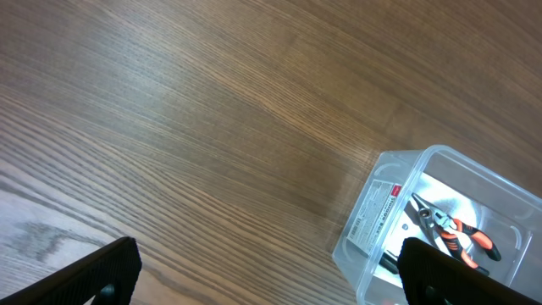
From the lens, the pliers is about 386 millimetres away.
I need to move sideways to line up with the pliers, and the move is 227 millimetres to the right.
